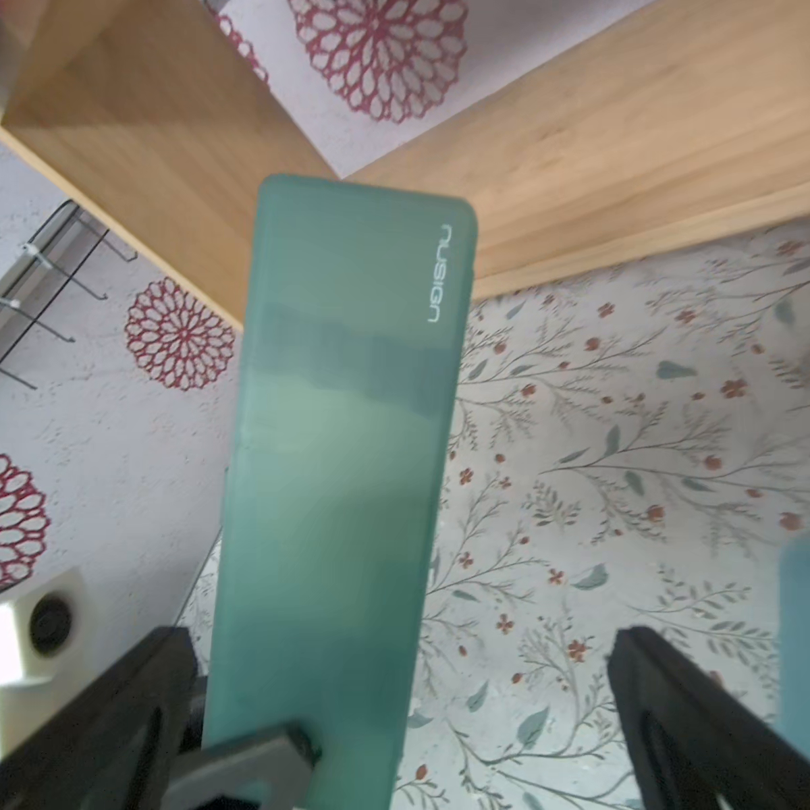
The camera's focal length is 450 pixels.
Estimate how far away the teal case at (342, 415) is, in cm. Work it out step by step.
True size ≈ 17.5 cm
Endpoints: (304, 729), (371, 187)
Size in the image = √((371 - 304)² + (729 - 187)²) = 546 px
Depth = focal length · true size / size in the image = 450 · 17.5 / 546 = 14.4 cm
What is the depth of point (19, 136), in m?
0.274
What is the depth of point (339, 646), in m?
0.159
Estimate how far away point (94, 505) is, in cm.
64.4
